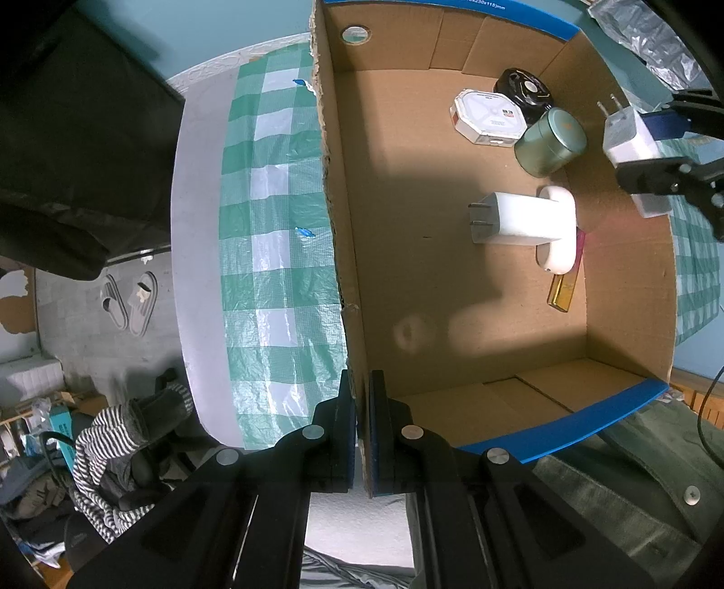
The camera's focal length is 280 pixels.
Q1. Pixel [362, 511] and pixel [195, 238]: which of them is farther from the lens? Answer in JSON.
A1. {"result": "pixel [362, 511]"}

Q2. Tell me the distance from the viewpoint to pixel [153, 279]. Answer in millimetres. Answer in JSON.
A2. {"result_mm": 923}

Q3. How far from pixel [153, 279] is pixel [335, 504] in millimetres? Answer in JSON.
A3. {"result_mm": 1062}

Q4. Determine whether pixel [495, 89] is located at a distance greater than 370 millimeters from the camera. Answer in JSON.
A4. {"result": false}

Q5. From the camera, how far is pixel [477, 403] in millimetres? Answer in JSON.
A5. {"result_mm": 173}

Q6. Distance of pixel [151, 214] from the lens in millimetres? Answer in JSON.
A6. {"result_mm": 543}

